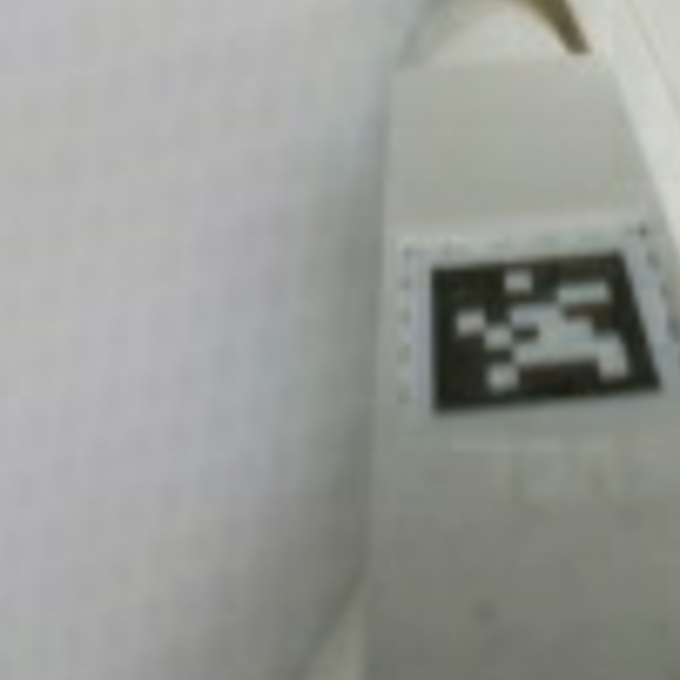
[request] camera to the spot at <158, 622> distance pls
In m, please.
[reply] It's about 0.198 m away.
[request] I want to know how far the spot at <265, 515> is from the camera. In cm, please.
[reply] Roughly 19.4 cm.
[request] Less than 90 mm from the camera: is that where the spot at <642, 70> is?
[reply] no
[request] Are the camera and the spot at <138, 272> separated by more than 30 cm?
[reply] no
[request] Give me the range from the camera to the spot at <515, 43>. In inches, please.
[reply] The depth is 6.2 in.
